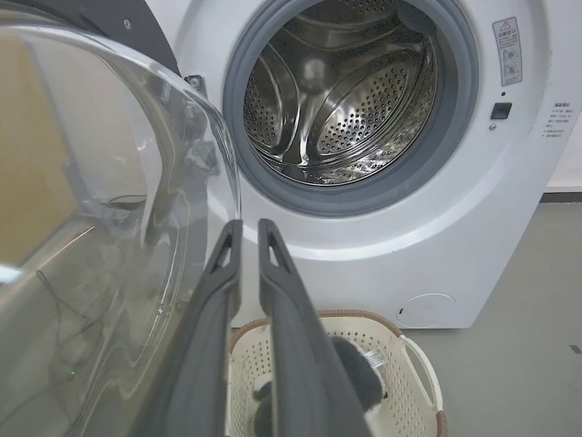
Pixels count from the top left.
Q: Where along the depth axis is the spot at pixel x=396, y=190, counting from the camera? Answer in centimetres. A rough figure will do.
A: roughly 49 cm
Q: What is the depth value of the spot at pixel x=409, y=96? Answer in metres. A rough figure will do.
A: roughly 0.70 m
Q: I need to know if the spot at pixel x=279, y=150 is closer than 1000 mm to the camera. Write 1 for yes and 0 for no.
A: 1
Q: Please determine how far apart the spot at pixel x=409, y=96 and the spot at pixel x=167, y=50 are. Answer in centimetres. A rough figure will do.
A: roughly 59 cm
